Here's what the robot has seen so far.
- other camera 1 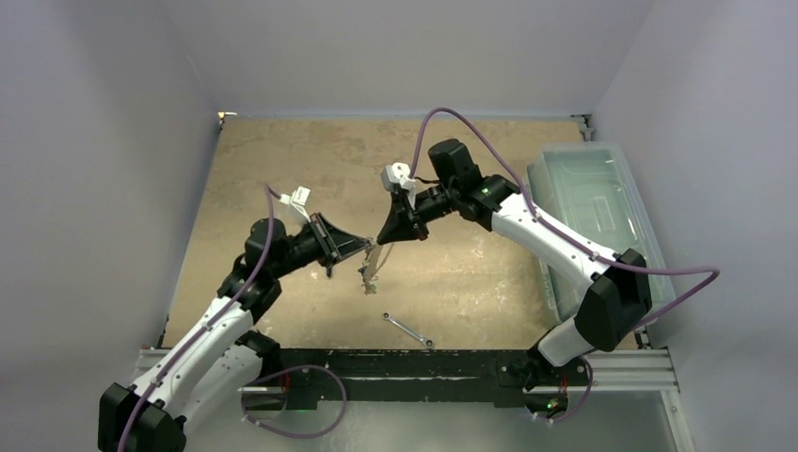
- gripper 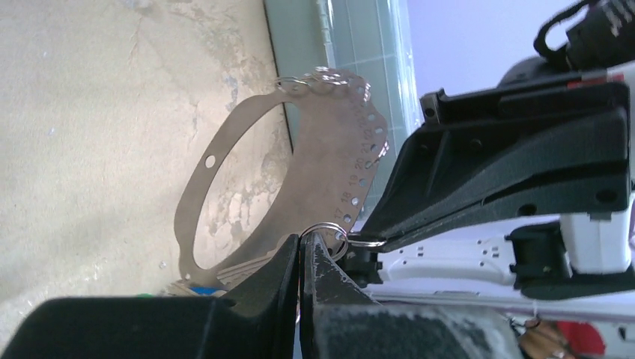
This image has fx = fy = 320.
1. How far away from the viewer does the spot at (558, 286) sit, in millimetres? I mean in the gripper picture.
401 mm
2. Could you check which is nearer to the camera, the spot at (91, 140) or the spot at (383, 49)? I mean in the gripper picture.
the spot at (91, 140)
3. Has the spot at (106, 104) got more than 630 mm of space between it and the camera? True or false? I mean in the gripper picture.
false
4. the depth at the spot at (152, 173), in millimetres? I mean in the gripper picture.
319 mm
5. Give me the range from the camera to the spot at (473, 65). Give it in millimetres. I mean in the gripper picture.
680 mm
